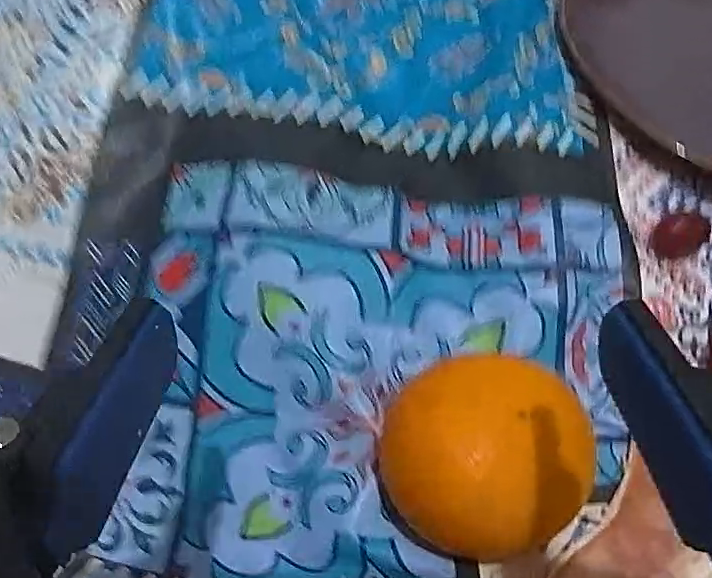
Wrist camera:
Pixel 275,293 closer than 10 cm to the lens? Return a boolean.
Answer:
False
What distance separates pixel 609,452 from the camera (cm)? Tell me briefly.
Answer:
Roughly 19.5 cm from the viewpoint.
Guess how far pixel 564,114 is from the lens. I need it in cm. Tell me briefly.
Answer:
Maybe 25.9 cm.
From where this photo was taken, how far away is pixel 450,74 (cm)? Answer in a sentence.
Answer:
The depth is 27.7 cm.
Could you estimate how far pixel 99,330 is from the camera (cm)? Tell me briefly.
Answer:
About 22.9 cm from the camera.
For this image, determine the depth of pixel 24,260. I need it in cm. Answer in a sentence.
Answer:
The depth is 23.3 cm.
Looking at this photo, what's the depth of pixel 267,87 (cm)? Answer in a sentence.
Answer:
I'd estimate 26.2 cm.
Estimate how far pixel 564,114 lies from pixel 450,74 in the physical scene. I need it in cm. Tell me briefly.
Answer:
Around 5.8 cm, point to point.
